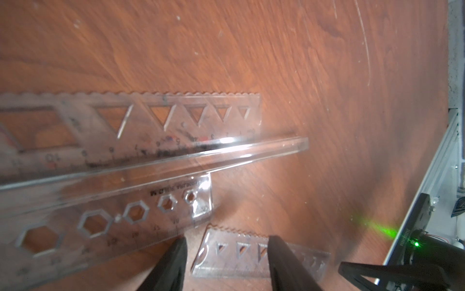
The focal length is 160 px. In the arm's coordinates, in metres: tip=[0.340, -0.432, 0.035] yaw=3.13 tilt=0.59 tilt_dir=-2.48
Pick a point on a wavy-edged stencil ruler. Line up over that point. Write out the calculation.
Wavy-edged stencil ruler: pixel (233, 253)
Spot straight below the gripper: (218, 225)
Gap right in the image ≈ 0.011 m
Gap up in the image ≈ -0.023 m
Image right, in the arm's axes = (cos(yaw), sin(yaw)) = (cos(3.13), sin(3.13)) = (-1.000, 0.012)
Image up, in the arm's axes = (-sin(yaw), cos(yaw)) = (-0.012, -1.000)
Move = gap right · image right + gap up · image up = 0.011 · (-1.000, 0.012) + (-0.023) · (-0.012, -1.000) = (-0.011, 0.023) m
Target = tip + move = (0.340, -0.432) + (-0.011, 0.023) = (0.329, -0.409) m
Distance to move = √((-0.011)² + 0.023²) = 0.025 m
Lined up before moving (within 0.02 m)? 0.025 ≥ 0.02, so no
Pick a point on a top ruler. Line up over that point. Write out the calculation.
Top ruler: pixel (65, 133)
Spot straight below the gripper: (218, 225)
Gap right in the image ≈ -0.071 m
Gap up in the image ≈ 0.059 m
Image right, in the arm's axes = (cos(yaw), sin(yaw)) = (cos(3.13), sin(3.13)) = (-1.000, 0.012)
Image up, in the arm's axes = (-sin(yaw), cos(yaw)) = (-0.012, -1.000)
Move = gap right · image right + gap up · image up = -0.071 · (-1.000, 0.012) + 0.059 · (-0.012, -1.000) = (0.070, -0.060) m
Target = tip + move = (0.340, -0.432) + (0.070, -0.060) = (0.410, -0.492) m
Distance to move = √(0.070² + (-0.060)²) = 0.092 m
Lined up before moving (within 0.02 m)? 0.092 ≥ 0.02, so no
